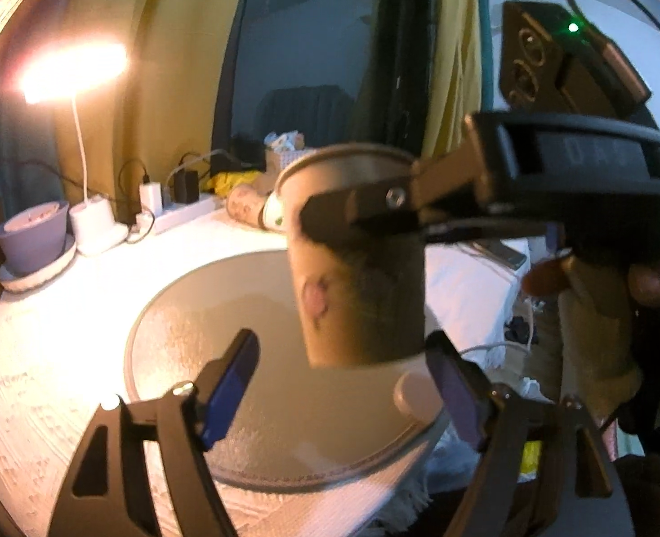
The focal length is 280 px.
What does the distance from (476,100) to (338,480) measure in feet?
4.565

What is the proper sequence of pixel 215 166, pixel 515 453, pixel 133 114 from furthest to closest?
pixel 215 166 > pixel 133 114 > pixel 515 453

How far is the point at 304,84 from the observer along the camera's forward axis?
29.82 inches

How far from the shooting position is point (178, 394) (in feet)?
0.230

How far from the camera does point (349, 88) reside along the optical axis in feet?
3.257

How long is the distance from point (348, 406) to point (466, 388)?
0.418 ft

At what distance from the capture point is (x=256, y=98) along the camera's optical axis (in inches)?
24.41

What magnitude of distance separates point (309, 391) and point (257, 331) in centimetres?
8.2

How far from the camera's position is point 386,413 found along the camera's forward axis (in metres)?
0.178

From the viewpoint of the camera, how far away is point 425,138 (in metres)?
1.069

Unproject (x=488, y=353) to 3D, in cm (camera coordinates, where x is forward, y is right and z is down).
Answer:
(25.4, 17.1, 9.3)

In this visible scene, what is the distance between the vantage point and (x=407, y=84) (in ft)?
3.267

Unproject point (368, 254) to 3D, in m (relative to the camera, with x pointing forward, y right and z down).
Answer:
(0.090, 0.013, -0.004)

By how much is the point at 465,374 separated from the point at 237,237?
41.4 centimetres

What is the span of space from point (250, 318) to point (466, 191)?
24.3 centimetres

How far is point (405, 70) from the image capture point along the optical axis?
96.8cm

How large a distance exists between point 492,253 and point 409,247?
0.420 m

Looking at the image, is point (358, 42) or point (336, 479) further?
point (358, 42)

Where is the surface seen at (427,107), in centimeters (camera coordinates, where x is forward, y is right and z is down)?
(101.5, 42.6, -71.4)

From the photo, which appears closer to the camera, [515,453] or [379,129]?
[515,453]

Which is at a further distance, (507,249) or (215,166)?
(215,166)

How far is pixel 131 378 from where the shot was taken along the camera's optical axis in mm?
170

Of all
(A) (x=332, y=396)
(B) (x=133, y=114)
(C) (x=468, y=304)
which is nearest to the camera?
(A) (x=332, y=396)
